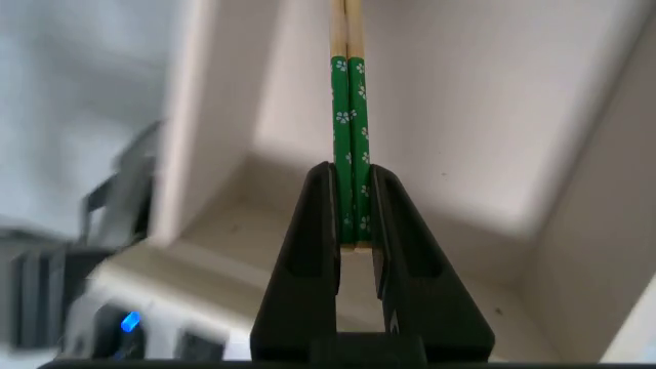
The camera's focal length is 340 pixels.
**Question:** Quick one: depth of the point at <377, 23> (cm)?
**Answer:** about 33.4 centimeters

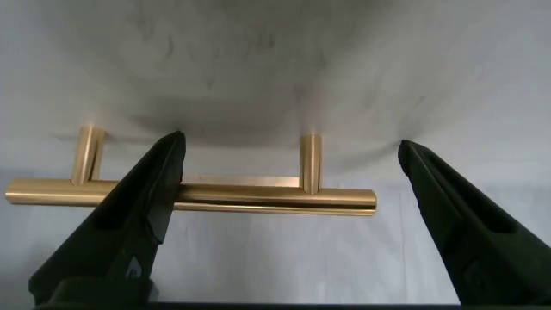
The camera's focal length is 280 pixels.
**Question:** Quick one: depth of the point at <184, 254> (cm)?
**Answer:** about 48.2 centimeters

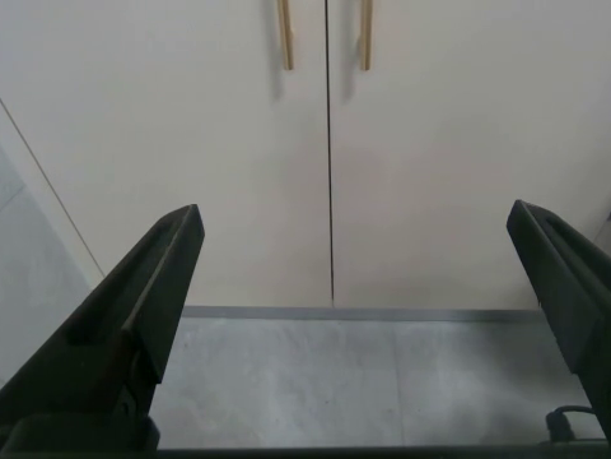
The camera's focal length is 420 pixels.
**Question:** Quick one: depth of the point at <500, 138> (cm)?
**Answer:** about 48.9 centimeters

